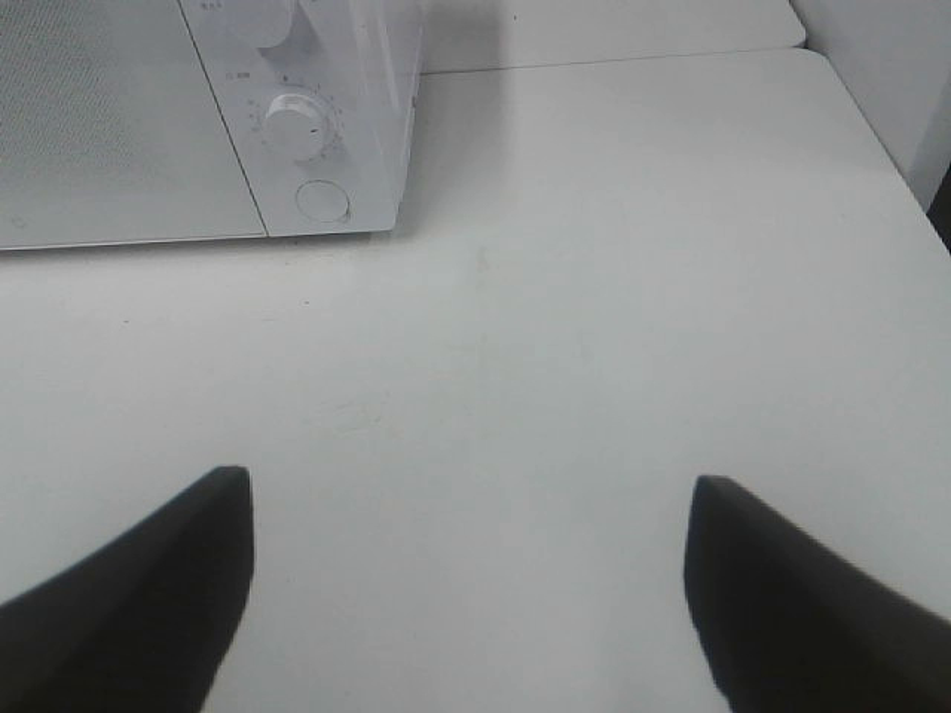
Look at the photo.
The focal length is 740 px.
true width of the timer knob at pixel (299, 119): 0.041 metres
